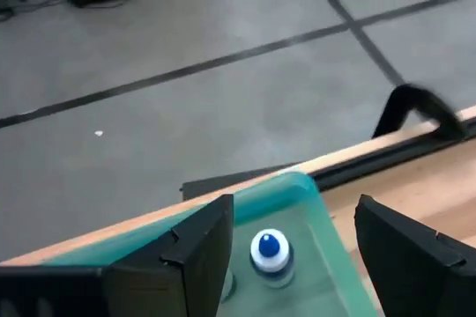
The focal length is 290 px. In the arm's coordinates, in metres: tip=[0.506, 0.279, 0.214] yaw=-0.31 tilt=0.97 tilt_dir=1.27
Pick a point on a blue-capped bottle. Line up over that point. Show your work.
Blue-capped bottle: at (271, 254)
Where the gripper would land: (288, 300)
Offset right in the picture ≈ -0.012 m
Offset up in the picture ≈ 0.013 m
Picture right, in the arm's axes = (cos(yaw), sin(yaw)) = (cos(-0.31), sin(-0.31)) = (0.952, -0.305)
Picture up, in the arm's axes = (-sin(yaw), cos(yaw)) = (0.305, 0.952)
Move = offset right * picture right + offset up * picture up = -0.012 * (0.952, -0.305) + 0.013 * (0.305, 0.952) = (-0.007, 0.016) m
Target = tip + move = (0.506, 0.279) + (-0.007, 0.016) = (0.499, 0.295) m
Length of the move = sqrt((-0.007)^2 + 0.016^2) = 0.017 m
Already lined up (within 0.02 m)? 0.017 < 0.02, so yes
